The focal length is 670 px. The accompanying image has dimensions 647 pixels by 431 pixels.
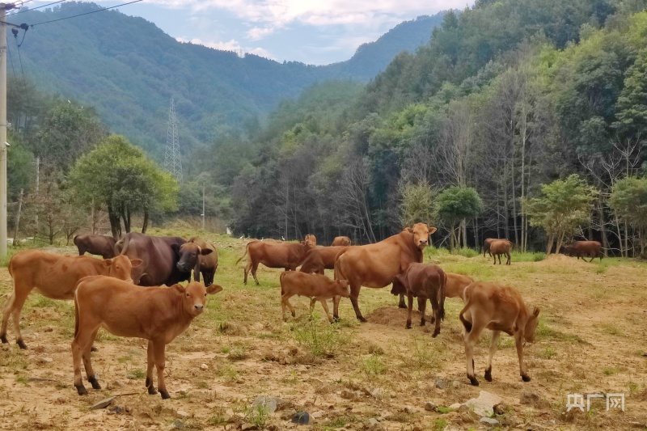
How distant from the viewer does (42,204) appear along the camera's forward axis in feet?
108

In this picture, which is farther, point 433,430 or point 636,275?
point 636,275

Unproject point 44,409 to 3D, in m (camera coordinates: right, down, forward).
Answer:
(-2.74, 1.91, 6.54)

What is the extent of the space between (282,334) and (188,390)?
11.6 feet

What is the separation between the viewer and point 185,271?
14.1 meters

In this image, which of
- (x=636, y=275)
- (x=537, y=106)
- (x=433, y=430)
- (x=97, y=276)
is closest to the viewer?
(x=433, y=430)

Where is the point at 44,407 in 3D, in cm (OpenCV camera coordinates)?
(-276, 190, 659)

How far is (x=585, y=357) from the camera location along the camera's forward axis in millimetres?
10453

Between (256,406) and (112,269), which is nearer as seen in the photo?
(256,406)

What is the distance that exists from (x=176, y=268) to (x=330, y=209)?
5392 cm

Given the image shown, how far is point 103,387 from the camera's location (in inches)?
293

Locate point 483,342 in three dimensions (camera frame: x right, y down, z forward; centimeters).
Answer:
(274, 217, 1140)

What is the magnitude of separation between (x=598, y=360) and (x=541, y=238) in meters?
39.2

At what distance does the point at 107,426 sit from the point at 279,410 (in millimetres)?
1659

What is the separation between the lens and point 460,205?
40.4 metres

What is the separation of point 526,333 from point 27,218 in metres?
33.5

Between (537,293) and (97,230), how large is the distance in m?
33.2

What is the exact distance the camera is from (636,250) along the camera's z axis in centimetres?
3941

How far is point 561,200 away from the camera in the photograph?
35719mm

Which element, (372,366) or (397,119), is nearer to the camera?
(372,366)

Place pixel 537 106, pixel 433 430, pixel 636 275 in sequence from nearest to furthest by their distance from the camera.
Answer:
1. pixel 433 430
2. pixel 636 275
3. pixel 537 106

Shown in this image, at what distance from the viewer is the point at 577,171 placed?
4369 cm

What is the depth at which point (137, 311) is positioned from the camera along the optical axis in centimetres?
726
